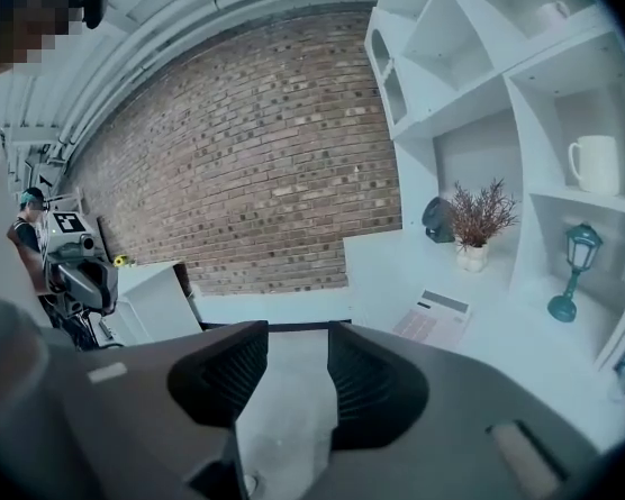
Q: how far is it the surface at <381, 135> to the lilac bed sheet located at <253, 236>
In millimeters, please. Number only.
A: not in this picture
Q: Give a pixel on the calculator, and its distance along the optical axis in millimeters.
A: <435, 318>, 287 mm
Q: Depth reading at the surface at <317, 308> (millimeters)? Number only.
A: 1291
